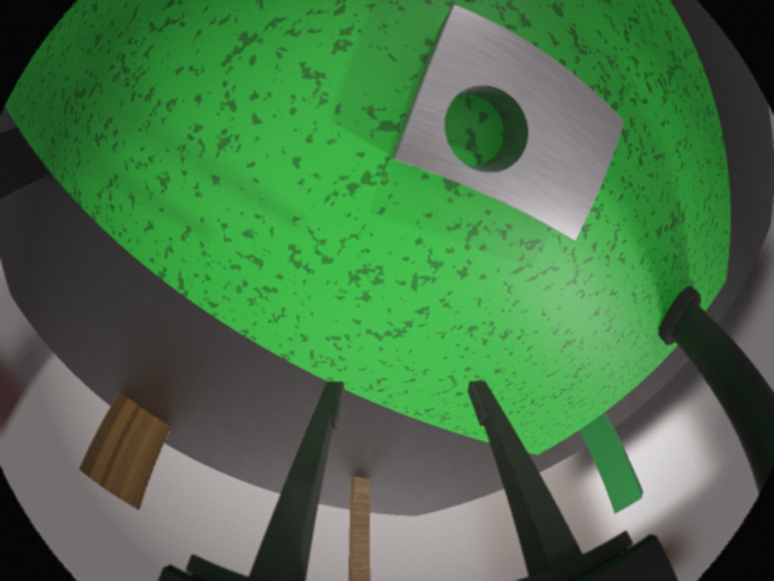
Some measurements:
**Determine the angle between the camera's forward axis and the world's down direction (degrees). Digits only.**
32

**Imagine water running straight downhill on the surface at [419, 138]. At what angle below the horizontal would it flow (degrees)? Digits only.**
0

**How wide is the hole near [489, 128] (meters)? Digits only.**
0.042

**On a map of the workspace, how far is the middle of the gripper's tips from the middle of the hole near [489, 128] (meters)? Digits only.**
0.112

